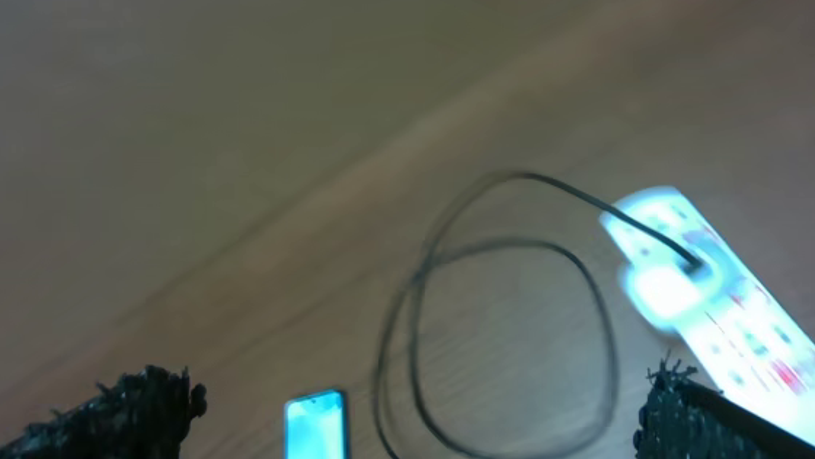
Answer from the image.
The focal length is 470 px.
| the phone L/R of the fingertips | Left |
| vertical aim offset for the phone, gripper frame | 32.0 centimeters down |
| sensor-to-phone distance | 47.2 centimeters |
